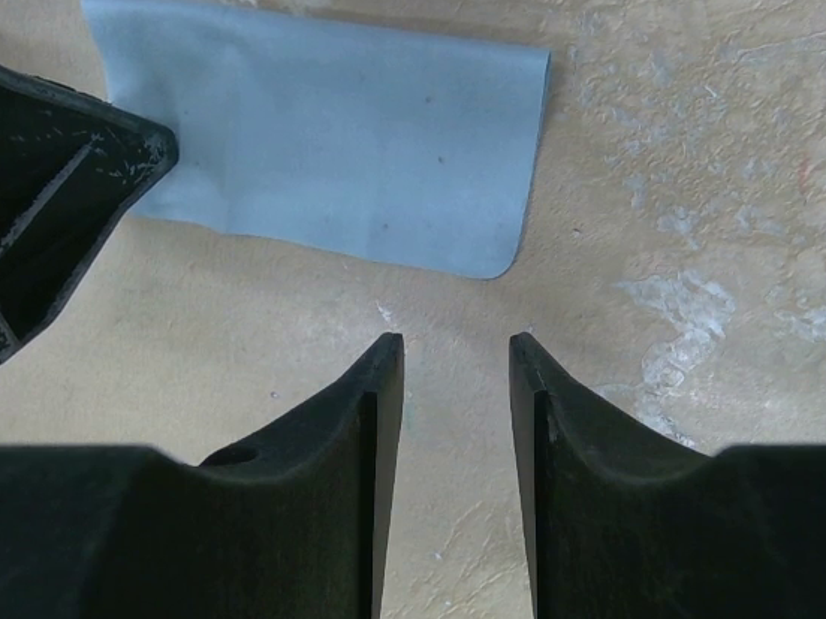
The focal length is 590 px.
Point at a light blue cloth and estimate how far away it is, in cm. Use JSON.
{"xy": [365, 141], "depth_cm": 17.0}
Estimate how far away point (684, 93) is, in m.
0.150
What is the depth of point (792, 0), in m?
0.140
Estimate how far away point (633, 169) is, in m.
0.158
